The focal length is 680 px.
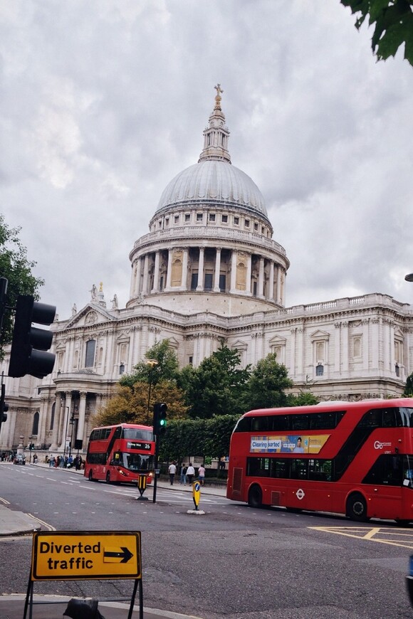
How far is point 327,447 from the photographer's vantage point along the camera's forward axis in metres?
24.8

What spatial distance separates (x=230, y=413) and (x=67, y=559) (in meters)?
56.8

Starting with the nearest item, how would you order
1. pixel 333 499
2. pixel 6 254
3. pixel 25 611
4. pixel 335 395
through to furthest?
1. pixel 25 611
2. pixel 333 499
3. pixel 6 254
4. pixel 335 395

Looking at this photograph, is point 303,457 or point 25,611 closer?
point 25,611

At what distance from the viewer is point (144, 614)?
798cm

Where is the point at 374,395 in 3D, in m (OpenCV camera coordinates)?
(16.41, 8.40, 66.38)

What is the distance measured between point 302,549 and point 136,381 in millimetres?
52090

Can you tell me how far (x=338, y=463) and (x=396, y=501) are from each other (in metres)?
2.75

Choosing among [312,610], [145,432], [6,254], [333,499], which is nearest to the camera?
[312,610]

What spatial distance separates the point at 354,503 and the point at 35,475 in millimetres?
30722

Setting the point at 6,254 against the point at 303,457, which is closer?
the point at 303,457

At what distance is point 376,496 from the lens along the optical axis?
22547 mm

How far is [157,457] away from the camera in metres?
29.5

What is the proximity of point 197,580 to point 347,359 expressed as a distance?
6119 cm

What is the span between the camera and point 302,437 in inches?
1025

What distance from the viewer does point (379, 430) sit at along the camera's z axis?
75.5ft

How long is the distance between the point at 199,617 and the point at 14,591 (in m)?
2.76

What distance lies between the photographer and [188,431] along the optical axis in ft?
171

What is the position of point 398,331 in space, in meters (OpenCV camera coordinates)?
(19.88, 2.32, 70.25)

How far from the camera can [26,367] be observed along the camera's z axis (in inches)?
357

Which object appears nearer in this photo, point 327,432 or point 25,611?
point 25,611

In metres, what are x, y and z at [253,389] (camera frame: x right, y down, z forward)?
(4.48, 7.58, 64.19)

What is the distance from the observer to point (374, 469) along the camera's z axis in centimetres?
2281
